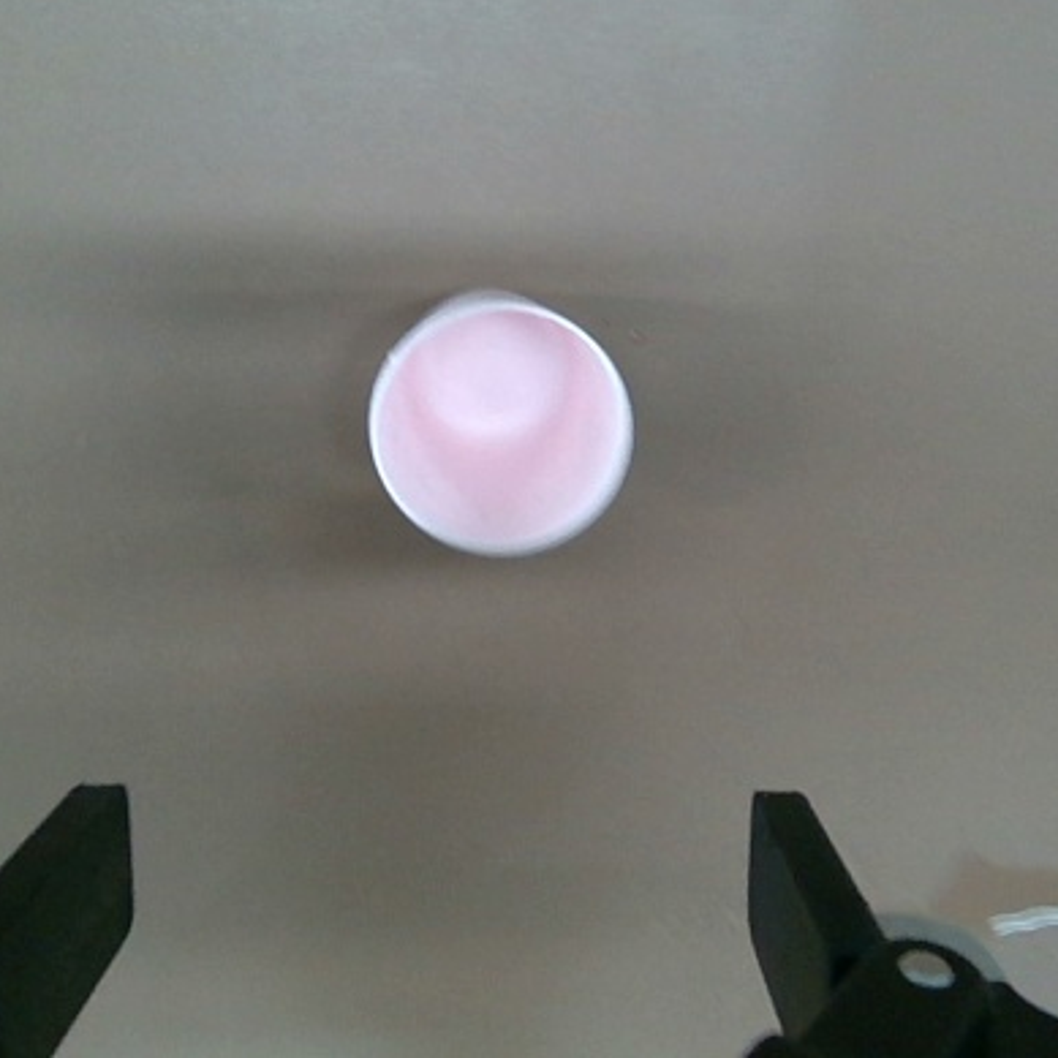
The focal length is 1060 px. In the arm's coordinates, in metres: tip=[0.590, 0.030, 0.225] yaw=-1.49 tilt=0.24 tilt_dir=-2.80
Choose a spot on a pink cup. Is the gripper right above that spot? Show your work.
Pink cup: at (499, 406)
Spot straight below the gripper: (441, 405)
Offset right in the picture ≈ 0.020 m
Offset up in the picture ≈ -0.004 m
Picture right, in the arm's axes = (cos(yaw), sin(yaw)) = (cos(-1.49), sin(-1.49)) = (0.081, -0.997)
Picture up, in the arm's axes = (-sin(yaw), cos(yaw)) = (0.997, 0.081)
Move = offset right × picture right + offset up × picture up = 0.020 × (0.081, -0.997) + (-0.004) × (0.997, 0.081) = (-0.002, -0.020) m
Goal = tip + move = (0.590, 0.030) + (-0.002, -0.020) = (0.588, 0.010) m
Length of the move = √((-0.002)² + (-0.020)²) = 0.02010 m
Lined up (within 0.02 m)? 0.02010 ≥ 0.02, so no
